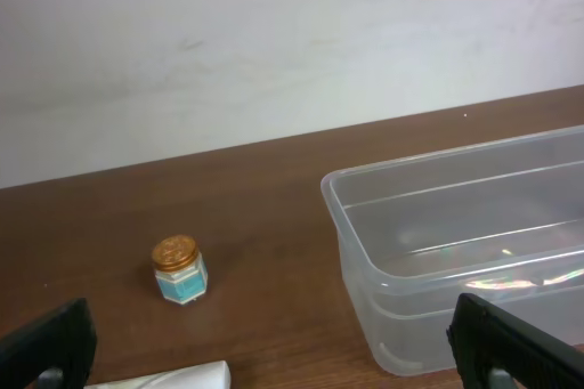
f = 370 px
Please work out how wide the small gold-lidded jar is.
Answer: about 4.1 centimetres
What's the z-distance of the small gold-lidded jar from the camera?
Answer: about 31.4 centimetres
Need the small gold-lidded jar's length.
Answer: about 6.0 centimetres
